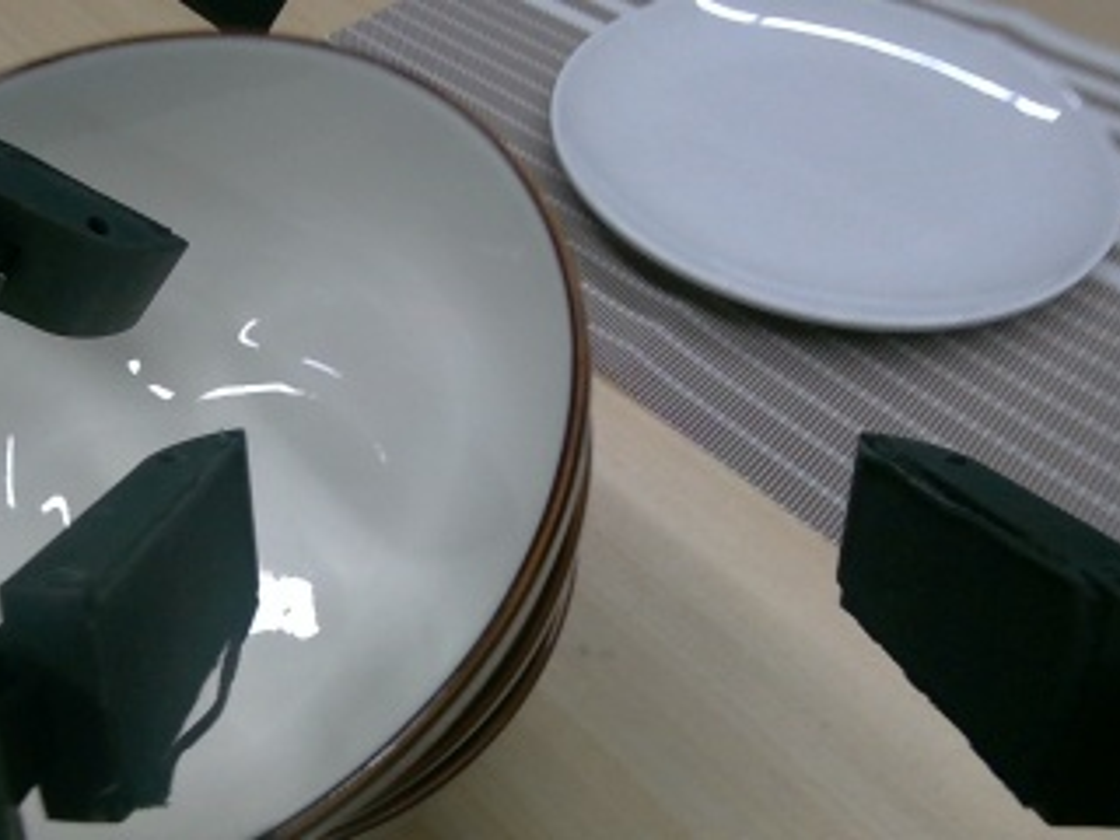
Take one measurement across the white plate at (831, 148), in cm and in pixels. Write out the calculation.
Physical size ~ 19.6 cm
Edge pixels: (565, 164), (1118, 164)
Size in pixels = 1118 - 565 = 553 px
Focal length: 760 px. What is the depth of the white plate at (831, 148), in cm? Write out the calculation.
Distance from the camera = focal length * physical size / size in pixels = 760 * 19.6 / 553 = 26.9 cm
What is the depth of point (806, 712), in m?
0.180
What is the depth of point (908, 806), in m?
0.168
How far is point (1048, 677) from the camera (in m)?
0.066
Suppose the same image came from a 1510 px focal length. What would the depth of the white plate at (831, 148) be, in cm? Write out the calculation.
Distance from the camera = focal length * physical size / size in pixels = 1510 * 19.6 / 553 = 53.5 cm
